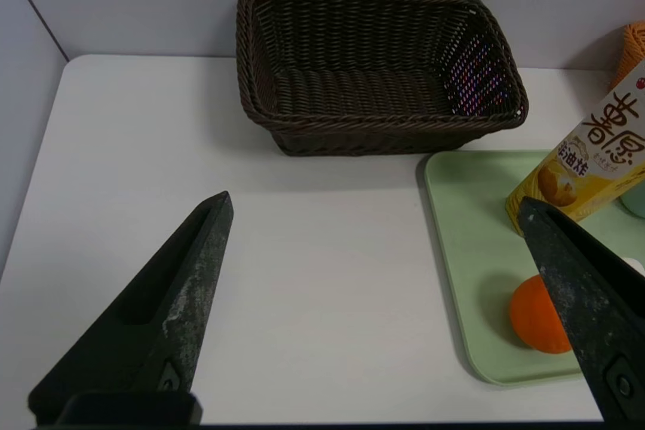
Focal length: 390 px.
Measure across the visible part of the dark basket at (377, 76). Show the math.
True size ≈ 29.8 cm
Edges: (238, 77), (519, 77)
Size in pixels = 519 - 238 = 281 px
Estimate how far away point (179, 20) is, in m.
0.460
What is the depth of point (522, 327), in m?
0.354
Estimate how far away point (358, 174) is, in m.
0.452
